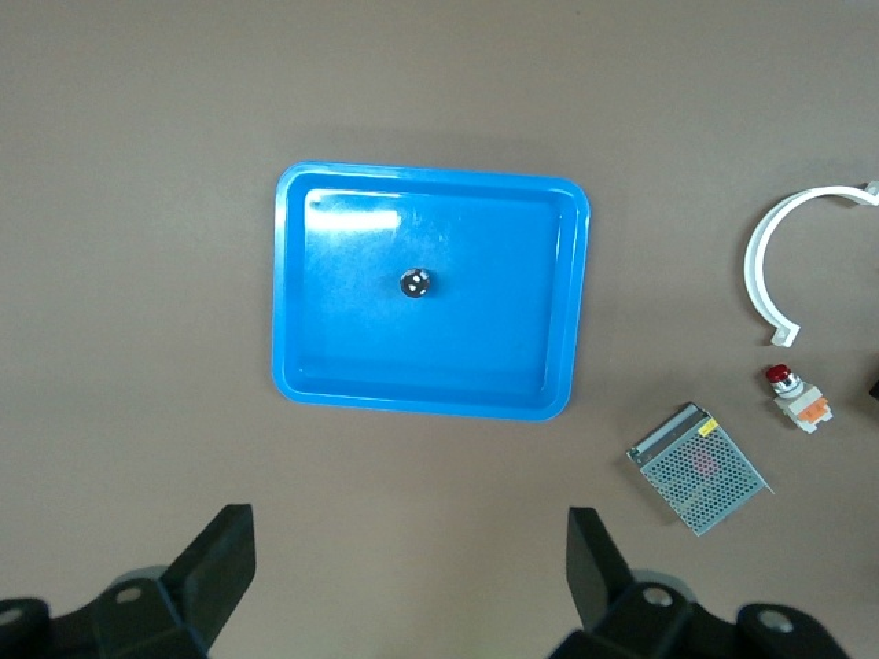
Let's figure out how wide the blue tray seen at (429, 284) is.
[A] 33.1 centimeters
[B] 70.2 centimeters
[A] 33.1 centimeters
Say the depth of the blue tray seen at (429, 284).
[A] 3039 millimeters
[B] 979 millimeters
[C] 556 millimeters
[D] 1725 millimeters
[C] 556 millimeters
